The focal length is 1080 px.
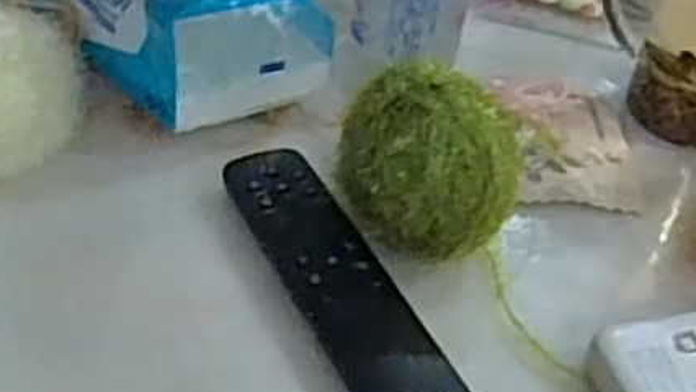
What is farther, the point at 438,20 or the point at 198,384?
the point at 438,20

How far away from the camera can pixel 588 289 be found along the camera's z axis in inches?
18.61

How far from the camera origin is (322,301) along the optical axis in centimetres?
44.1

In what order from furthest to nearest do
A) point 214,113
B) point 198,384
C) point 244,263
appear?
point 214,113 > point 244,263 > point 198,384

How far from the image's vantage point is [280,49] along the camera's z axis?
1.700ft

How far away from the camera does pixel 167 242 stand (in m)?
0.465

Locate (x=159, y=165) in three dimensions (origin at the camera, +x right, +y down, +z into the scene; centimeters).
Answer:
(-8.7, -1.4, 49.9)

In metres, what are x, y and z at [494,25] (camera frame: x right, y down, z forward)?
(0.087, -0.101, 0.646)

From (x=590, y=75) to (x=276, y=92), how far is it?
19.3 cm

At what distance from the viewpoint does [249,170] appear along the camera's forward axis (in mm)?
493

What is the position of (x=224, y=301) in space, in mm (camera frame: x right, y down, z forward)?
(-51, 43, 444)

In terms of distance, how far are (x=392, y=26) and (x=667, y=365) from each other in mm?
229

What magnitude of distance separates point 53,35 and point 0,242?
0.369 feet

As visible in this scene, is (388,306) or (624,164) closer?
(388,306)

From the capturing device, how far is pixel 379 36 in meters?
0.564

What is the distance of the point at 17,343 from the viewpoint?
16.52 inches

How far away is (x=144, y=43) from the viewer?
1.641 feet

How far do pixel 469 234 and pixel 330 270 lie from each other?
6.0cm

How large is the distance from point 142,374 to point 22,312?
0.059 m

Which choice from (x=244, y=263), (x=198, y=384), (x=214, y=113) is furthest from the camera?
(x=214, y=113)

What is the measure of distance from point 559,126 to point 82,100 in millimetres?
238

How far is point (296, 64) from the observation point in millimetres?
529

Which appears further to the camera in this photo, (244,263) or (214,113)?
(214,113)
